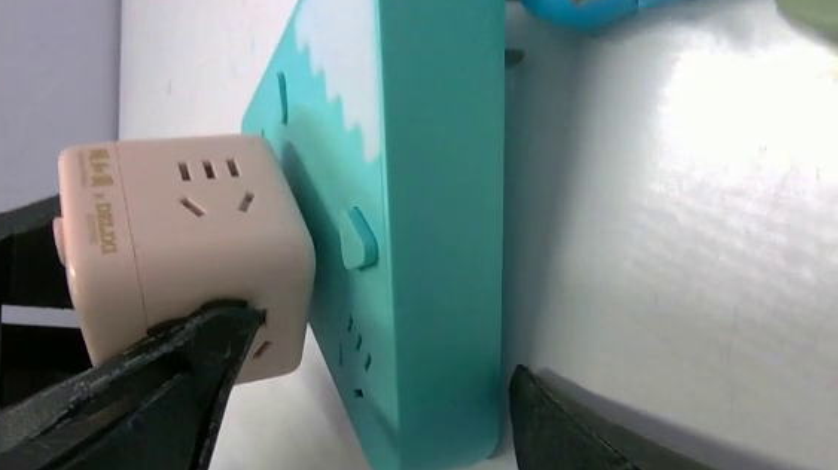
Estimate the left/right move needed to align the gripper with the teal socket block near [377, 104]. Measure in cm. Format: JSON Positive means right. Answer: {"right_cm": 0.6}
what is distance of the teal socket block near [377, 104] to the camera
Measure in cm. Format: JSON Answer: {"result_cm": 11.4}
